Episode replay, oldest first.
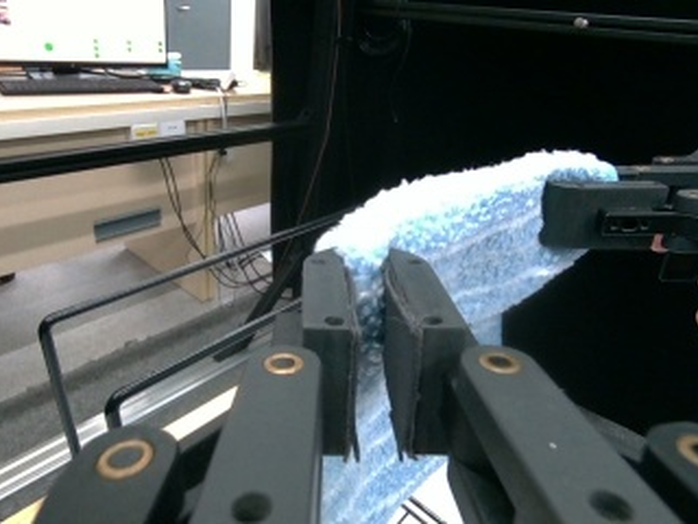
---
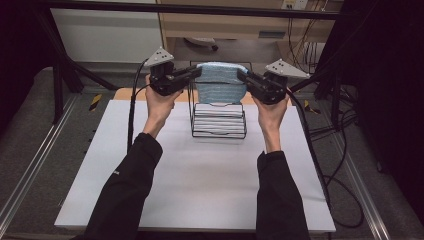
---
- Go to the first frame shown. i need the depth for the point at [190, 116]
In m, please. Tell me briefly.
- Roughly 1.37 meters.
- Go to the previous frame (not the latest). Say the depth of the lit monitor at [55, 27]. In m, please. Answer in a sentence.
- The depth is 1.31 meters.
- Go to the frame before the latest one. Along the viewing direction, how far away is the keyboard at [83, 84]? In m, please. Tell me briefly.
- Somewhere near 1.32 meters.
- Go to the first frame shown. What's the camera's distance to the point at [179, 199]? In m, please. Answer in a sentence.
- I'd estimate 1.49 meters.
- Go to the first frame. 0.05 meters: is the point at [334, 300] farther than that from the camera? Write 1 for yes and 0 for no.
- 1
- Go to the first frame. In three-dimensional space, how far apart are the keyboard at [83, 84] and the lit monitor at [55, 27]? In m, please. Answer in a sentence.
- The distance is about 0.19 meters.
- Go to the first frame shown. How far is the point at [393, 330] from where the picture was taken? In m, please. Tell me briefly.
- Roughly 0.09 meters.
